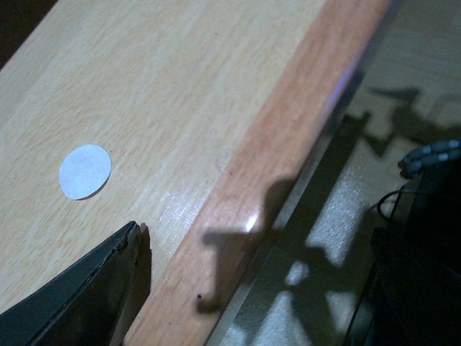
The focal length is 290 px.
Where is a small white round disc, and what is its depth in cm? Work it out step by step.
Pixel: (85, 169)
Edge pixels: (63, 191), (104, 150)
Size in the image = sqrt((104 - 63)**2 + (191 - 150)**2) = 58 px
Real size ~ 2.4 cm
Depth = focal length * real size / size in the image = 290 * 2.4 / 58 = 12.0 cm
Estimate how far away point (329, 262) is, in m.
0.66
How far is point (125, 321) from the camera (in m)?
0.10
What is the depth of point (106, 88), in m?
0.14
